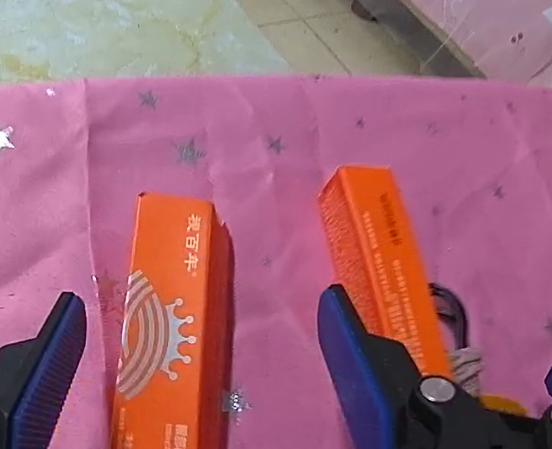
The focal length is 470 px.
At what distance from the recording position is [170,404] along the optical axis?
0.386ft

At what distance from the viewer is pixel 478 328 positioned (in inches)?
7.39

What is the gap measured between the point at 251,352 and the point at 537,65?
1.264m

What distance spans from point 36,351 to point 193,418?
5.0 cm

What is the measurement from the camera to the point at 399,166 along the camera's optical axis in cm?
21.6

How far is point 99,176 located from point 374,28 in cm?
162.9

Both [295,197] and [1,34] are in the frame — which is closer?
[295,197]

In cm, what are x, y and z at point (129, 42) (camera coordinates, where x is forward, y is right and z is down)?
(120.1, -40.2, -50.8)

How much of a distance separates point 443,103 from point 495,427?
0.694 ft

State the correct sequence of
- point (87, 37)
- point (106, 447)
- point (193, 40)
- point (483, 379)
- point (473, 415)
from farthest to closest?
point (193, 40), point (87, 37), point (483, 379), point (106, 447), point (473, 415)

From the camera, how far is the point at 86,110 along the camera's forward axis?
17.3 cm

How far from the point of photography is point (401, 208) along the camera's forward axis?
0.566ft

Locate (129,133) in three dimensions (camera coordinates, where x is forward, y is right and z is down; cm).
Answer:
(17.5, -5.7, -3.5)

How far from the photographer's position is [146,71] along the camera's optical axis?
1168mm

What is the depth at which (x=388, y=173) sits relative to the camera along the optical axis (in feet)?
0.584

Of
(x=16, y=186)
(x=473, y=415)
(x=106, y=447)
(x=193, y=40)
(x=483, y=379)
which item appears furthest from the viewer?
(x=193, y=40)

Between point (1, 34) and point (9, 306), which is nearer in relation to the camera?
point (9, 306)

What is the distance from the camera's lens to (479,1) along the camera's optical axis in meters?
1.143

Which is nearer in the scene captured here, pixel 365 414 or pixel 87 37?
pixel 365 414

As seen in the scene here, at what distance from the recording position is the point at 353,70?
142.3cm

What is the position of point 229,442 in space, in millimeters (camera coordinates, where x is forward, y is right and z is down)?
(136, -12, 68)

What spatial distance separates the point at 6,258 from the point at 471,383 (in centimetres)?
16.6

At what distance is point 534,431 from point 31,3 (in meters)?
1.511
